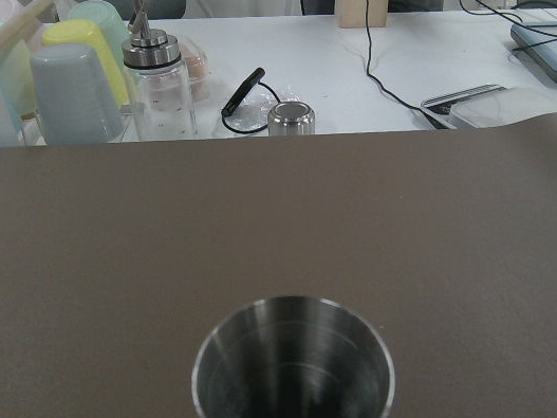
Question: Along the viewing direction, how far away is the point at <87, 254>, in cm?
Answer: ~32.7 cm

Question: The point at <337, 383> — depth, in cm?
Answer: ~14.0 cm

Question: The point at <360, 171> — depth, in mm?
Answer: ~390 mm

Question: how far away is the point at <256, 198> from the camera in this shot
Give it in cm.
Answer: ~36.8 cm

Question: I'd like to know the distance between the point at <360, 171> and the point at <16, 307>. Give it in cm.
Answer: ~25.4 cm

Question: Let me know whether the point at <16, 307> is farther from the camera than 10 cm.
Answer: yes

